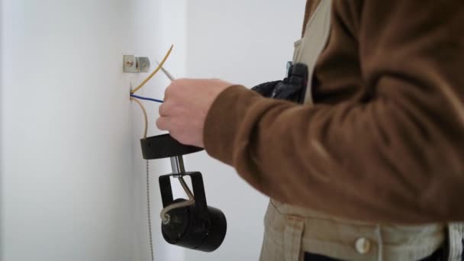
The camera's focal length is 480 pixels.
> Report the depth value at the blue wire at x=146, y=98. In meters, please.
It's roughly 0.752 meters from the lens.
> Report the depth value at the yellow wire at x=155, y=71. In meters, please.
It's roughly 0.739 meters from the lens.
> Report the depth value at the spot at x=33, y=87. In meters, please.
It's roughly 0.568 meters from the lens.
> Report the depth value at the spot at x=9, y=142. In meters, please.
It's roughly 0.543 meters from the lens.
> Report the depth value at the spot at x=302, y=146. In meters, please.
It's roughly 0.429 meters from the lens.
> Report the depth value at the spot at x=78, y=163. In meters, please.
It's roughly 0.640 meters from the lens.
